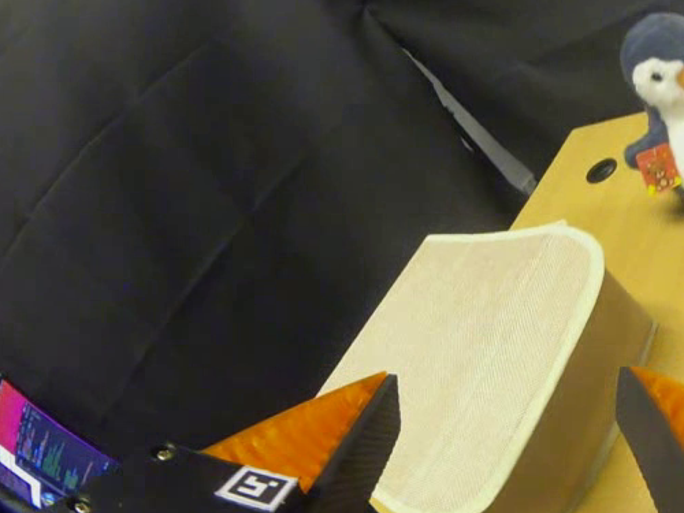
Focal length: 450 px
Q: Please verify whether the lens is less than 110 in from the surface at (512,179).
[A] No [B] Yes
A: B
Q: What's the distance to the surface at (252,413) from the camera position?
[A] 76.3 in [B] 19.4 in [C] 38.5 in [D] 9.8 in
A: C
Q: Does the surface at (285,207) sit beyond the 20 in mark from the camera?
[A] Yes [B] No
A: A
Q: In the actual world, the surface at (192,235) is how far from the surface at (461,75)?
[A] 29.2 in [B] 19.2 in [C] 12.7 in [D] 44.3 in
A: A
